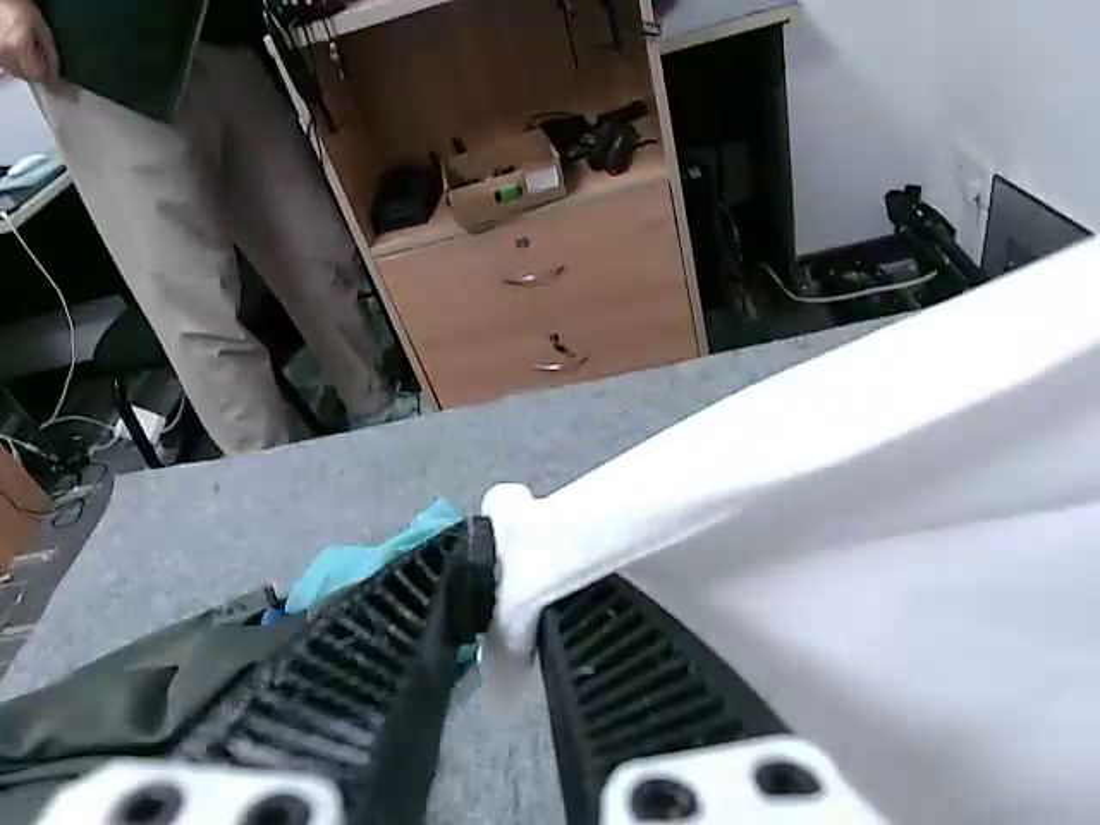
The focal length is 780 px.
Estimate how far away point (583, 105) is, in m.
1.31
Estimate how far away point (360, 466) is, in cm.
65.3
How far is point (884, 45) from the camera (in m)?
1.26
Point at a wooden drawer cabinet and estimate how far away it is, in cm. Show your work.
Location: (533, 293)
Endpoints: (406, 323), (681, 267)
Size in pixels = sqrt((681 - 406)^2 + (323 - 267)^2) = 281 px
True size ≈ 47.0 cm
Depth = focal length * true size / size in pixels = 780 * 47.0 / 281 = 130.5 cm
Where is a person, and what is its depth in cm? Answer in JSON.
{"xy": [189, 224], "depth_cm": 114.4}
